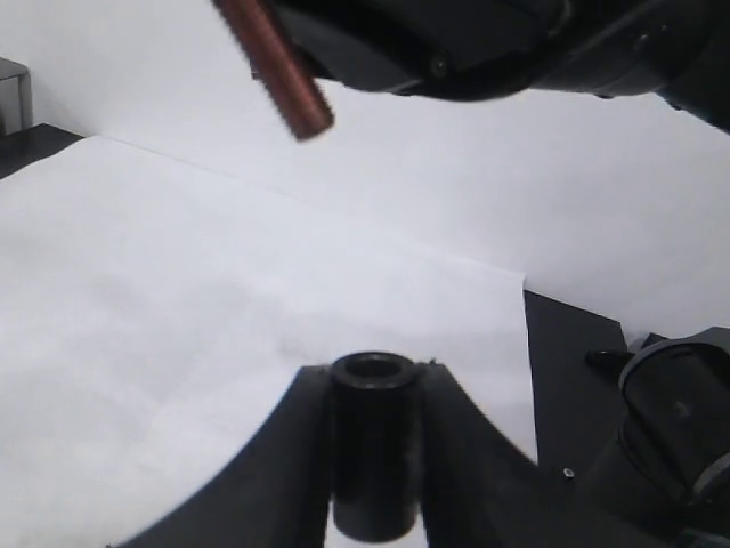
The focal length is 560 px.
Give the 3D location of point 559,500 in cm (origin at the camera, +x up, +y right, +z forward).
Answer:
(-3.0, 2.3, 6.9)

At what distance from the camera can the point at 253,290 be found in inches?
21.71

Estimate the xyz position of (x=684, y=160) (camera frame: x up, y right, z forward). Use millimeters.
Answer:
(91, 326, 582)

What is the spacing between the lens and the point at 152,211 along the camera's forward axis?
0.62 meters

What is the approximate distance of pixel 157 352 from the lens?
0.46 meters

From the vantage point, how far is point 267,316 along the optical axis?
524mm

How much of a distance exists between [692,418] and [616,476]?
0.221ft

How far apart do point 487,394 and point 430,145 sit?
283 millimetres

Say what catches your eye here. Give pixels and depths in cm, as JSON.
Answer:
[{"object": "black sleeve", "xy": [373, 458], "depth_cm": 10.2}]

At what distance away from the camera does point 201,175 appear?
718 mm

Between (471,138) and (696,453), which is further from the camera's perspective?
(471,138)

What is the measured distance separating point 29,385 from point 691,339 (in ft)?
1.48

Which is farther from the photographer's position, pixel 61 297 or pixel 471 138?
pixel 471 138

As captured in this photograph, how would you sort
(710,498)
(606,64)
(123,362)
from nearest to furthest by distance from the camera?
(606,64)
(710,498)
(123,362)

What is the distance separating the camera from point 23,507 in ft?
1.08

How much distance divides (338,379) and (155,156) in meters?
0.69

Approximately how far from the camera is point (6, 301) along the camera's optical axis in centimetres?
45.8

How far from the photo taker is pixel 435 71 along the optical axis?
166mm
